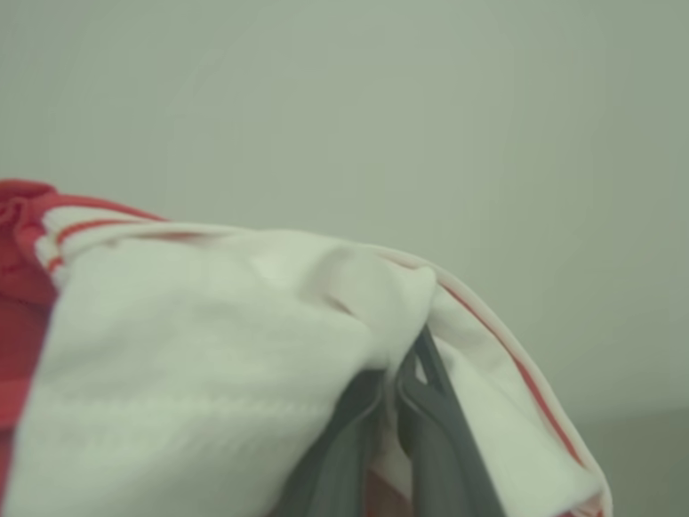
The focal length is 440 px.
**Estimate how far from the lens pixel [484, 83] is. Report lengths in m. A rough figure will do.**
I'd estimate 0.68 metres.

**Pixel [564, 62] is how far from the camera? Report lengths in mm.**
Depth: 694 millimetres.

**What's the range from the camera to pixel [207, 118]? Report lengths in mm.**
It's about 634 millimetres away.

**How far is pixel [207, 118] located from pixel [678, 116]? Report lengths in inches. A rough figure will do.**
The distance is about 31 inches.

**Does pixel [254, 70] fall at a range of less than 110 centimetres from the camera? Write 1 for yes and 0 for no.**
1

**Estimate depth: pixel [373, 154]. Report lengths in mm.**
That's 674 millimetres.

